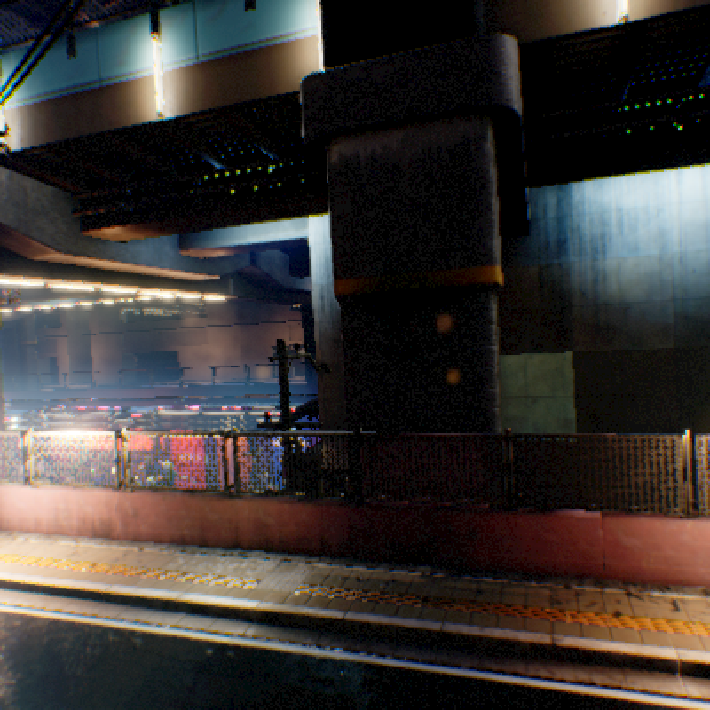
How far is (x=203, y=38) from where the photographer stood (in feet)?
42.5

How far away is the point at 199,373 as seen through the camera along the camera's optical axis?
61.3 meters

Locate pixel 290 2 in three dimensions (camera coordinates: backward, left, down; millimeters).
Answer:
(-12270, 1423, -7663)

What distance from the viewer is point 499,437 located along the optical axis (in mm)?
9119

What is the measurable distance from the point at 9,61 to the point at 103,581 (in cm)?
1358

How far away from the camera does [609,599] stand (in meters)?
8.21

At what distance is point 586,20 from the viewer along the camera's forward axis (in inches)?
416

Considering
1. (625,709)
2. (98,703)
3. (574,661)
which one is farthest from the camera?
(574,661)

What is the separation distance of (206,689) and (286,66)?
11782 mm

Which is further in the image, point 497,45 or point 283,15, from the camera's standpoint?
point 283,15

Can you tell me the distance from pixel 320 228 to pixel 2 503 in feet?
45.7

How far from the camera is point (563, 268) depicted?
1917cm

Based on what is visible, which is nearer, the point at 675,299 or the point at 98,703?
the point at 98,703

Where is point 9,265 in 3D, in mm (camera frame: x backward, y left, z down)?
(-17455, 10807, -2802)

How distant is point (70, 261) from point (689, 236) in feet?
66.5

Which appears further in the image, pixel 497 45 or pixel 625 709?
pixel 497 45

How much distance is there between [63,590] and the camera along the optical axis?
952 centimetres

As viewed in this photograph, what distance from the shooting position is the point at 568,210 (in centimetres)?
1902

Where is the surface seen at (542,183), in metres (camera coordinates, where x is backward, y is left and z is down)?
(-15.78, -5.15, -4.73)

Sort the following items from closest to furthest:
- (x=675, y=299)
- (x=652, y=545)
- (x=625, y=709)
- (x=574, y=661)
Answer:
(x=625, y=709) → (x=574, y=661) → (x=652, y=545) → (x=675, y=299)

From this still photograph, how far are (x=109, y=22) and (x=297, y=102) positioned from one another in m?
28.9

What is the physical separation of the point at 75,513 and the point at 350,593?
6.63 meters

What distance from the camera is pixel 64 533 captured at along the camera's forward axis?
11960 millimetres
